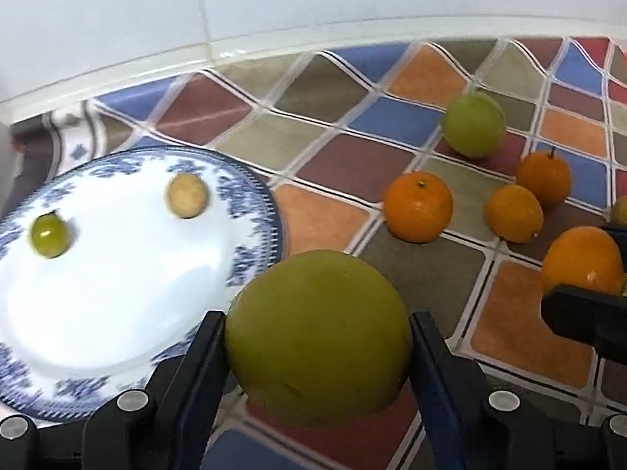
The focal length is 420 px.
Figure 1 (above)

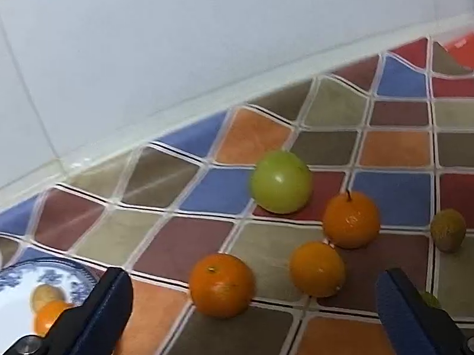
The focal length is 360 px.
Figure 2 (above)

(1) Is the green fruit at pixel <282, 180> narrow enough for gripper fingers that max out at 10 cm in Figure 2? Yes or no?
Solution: Yes.
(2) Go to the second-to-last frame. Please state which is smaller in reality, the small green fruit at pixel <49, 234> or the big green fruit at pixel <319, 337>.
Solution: small green fruit
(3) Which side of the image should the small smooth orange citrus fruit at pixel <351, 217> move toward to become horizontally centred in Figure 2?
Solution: left
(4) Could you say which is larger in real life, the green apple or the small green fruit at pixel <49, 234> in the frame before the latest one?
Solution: green apple
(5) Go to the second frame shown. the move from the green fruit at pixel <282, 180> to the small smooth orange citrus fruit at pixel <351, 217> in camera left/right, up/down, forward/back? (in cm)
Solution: 4.3 to the right, 2.4 down, 4.1 back
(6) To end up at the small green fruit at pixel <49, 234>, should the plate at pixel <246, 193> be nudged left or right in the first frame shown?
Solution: left
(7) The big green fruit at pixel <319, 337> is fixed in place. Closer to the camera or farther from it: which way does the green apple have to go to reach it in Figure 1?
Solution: closer
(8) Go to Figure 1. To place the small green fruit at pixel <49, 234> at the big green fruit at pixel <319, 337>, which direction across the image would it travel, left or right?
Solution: right
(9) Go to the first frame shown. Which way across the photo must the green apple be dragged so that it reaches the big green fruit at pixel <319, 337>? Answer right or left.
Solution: left
